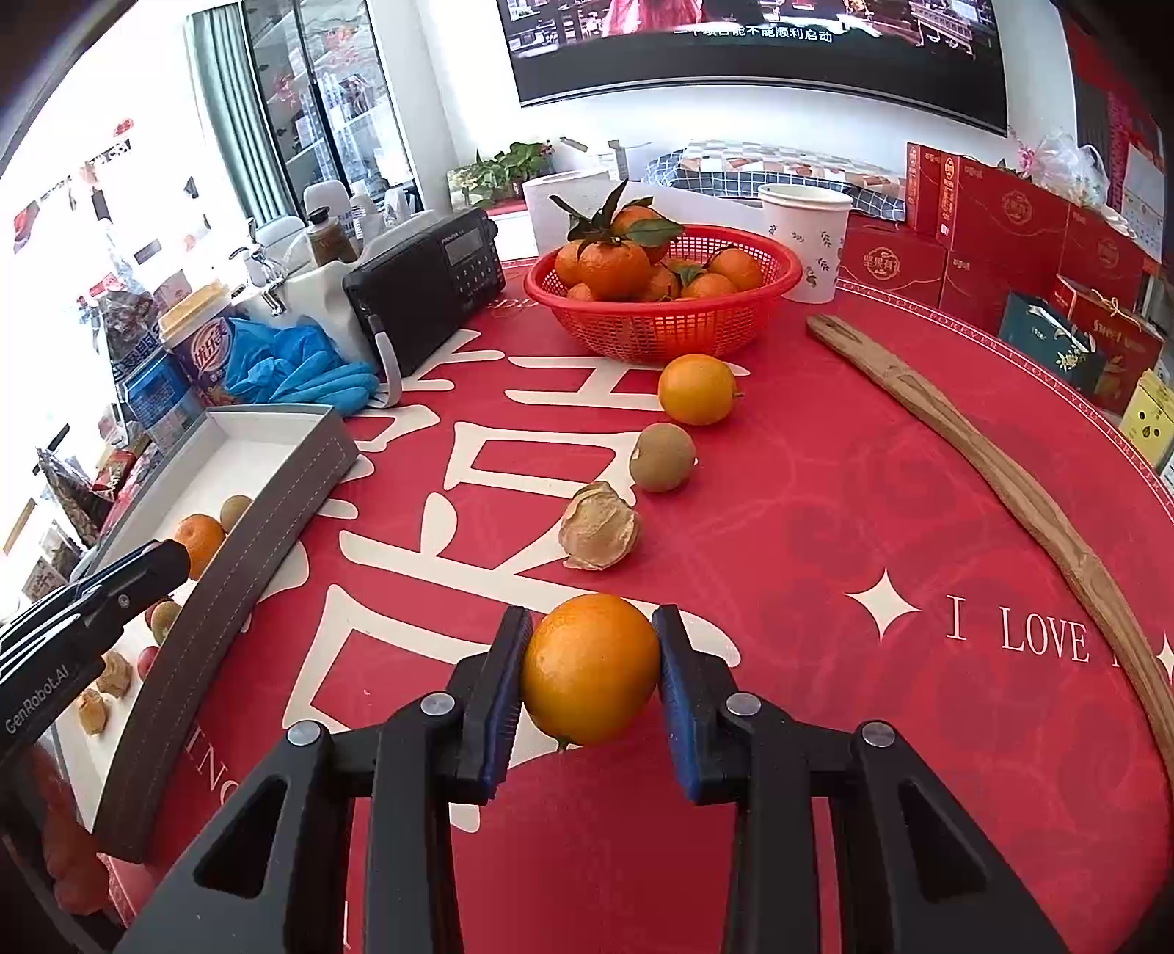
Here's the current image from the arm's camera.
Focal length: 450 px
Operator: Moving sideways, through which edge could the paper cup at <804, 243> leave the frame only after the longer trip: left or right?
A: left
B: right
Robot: A: left
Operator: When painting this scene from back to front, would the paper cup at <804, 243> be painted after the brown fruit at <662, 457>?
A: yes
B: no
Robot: B: no
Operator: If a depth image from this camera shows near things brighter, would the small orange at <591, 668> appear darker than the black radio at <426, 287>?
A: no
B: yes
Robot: A: no
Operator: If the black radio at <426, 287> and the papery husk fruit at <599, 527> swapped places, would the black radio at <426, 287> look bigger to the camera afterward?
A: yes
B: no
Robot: A: yes
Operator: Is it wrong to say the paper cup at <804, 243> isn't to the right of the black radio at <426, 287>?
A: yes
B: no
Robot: A: yes
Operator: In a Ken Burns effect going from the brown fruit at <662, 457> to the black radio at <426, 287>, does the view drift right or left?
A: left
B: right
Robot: A: left
